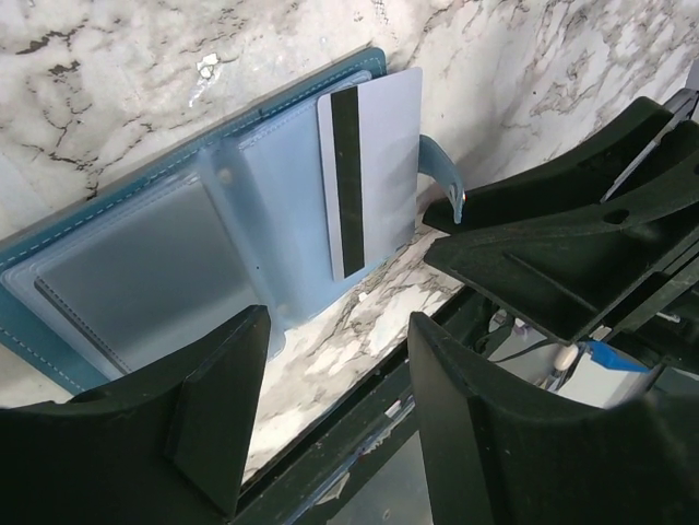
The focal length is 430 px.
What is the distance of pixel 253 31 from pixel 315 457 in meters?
0.270

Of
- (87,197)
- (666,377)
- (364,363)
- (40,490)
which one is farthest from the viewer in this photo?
(666,377)

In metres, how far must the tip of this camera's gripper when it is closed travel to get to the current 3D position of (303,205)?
0.048

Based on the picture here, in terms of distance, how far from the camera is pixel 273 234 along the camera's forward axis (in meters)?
0.164

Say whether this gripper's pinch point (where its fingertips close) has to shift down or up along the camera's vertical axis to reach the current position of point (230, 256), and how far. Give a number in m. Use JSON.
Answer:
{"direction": "up", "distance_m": 0.023}

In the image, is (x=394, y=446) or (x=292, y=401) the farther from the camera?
(x=394, y=446)

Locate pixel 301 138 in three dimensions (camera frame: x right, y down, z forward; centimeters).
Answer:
(-1.8, -4.6, 15.2)

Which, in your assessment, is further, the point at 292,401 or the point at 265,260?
the point at 292,401

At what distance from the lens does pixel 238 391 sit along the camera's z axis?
0.377ft

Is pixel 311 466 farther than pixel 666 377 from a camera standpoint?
No

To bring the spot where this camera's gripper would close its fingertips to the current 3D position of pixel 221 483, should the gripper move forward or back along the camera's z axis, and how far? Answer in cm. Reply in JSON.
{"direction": "back", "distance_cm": 4.8}

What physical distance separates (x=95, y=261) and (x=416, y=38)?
0.149 metres

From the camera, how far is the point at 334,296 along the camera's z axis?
208 millimetres

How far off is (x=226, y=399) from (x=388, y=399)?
0.839ft

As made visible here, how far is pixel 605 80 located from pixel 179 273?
0.350m

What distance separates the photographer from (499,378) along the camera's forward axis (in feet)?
0.285

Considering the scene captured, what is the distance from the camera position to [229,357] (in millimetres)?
107

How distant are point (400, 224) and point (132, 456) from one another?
16.9 centimetres

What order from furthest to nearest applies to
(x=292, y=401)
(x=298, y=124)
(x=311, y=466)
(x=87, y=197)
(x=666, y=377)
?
1. (x=666, y=377)
2. (x=311, y=466)
3. (x=292, y=401)
4. (x=298, y=124)
5. (x=87, y=197)

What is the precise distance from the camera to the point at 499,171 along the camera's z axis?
28.3 centimetres

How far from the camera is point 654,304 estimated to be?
0.625 ft

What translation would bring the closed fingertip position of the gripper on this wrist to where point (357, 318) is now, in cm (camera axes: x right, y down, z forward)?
(0.9, 1.1, 10.2)

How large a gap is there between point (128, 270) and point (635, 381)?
108.70 inches

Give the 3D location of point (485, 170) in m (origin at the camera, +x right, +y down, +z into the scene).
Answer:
(0.084, -0.062, 0.269)

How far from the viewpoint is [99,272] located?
125 millimetres

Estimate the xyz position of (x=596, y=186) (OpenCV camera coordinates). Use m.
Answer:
(0.121, -0.040, 0.209)

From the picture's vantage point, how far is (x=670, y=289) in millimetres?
185
